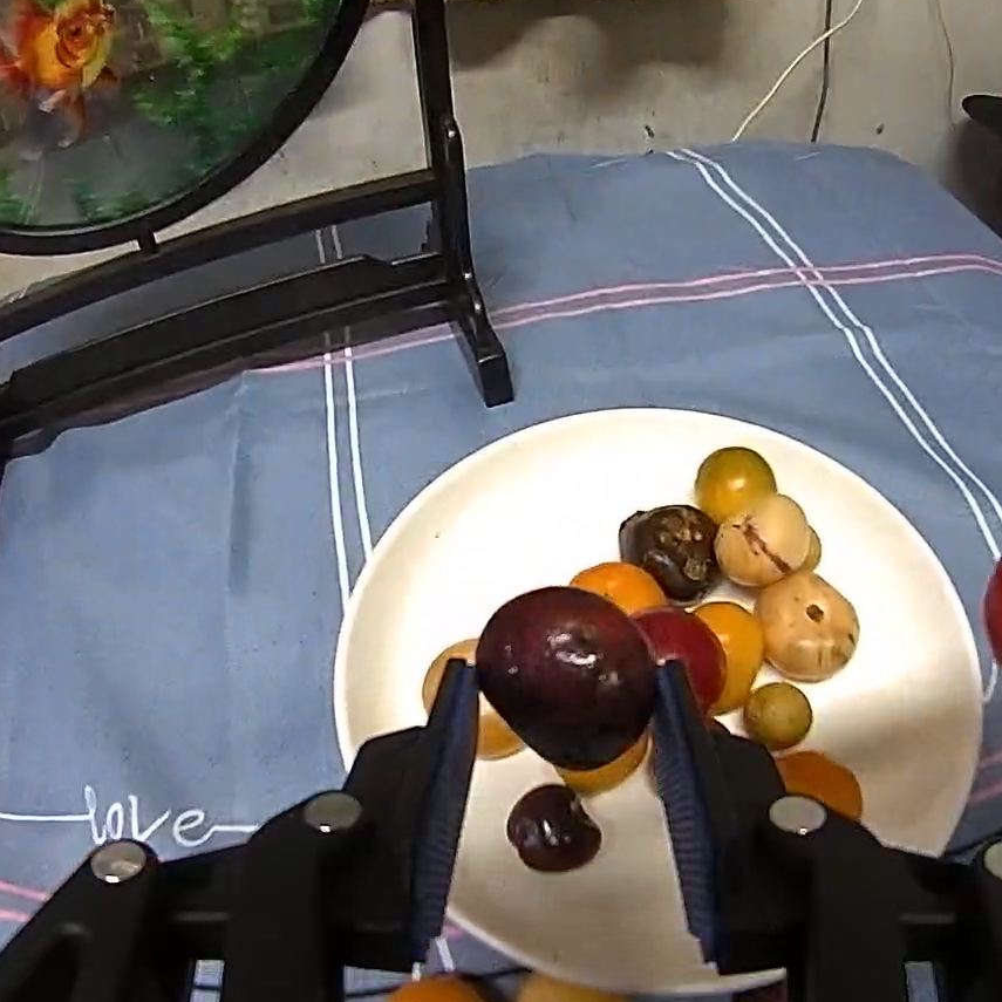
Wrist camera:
<question>Which half, bottom or top, does the orange near (811,774) occupy after the frame is given a three-quarter turn anticlockwise?</question>
<answer>Bottom.</answer>
<question>If this photo were rotated 180 degrees, which side of the orange near (811,774) would the big dark red fruit near (564,662) be on: left or right?</question>
<answer>Right.</answer>
<question>If the orange near (811,774) and the big dark red fruit near (564,662) were towed in a line straight toward the camera, would the big dark red fruit near (564,662) be in front?</question>
<answer>Yes.</answer>
<question>If the big dark red fruit near (564,662) and the orange near (811,774) swapped places, would the big dark red fruit near (564,662) look smaller to the camera afterward?</question>
<answer>Yes.</answer>
